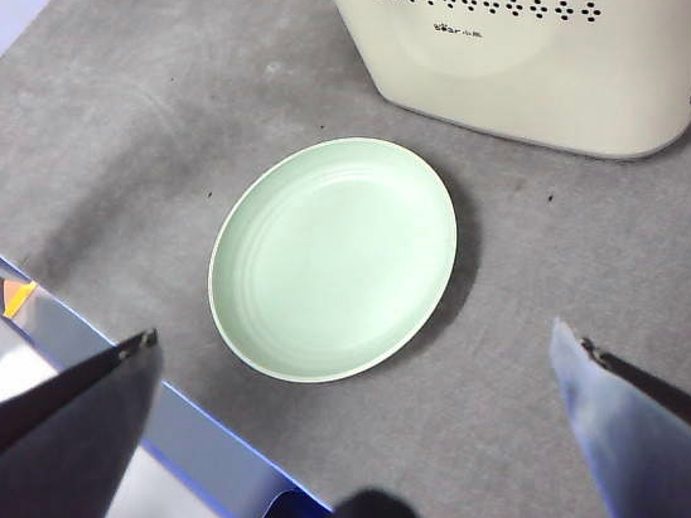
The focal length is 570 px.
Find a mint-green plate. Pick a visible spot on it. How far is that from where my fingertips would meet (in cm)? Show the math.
Where the fingertips would meet: pixel (362, 344), depth: about 13.4 cm
Mint-green plate: pixel (332, 261), depth: about 43.9 cm
Forward = object depth - fingertip depth = 43.9 - 13.4 = 30.5 cm
Right of the fingertips: about -2.4 cm
Down from the fingertips: about -0.5 cm
Distance = sqrt(forward^2 + right^2 + down^2) = sqrt(30.5^2 + (-2.4)^2 + (-0.5)^2) = 30.6 cm
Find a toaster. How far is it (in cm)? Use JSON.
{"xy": [581, 42], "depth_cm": 30.6}
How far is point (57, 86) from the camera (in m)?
0.696
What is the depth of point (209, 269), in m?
0.451
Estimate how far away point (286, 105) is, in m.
0.546
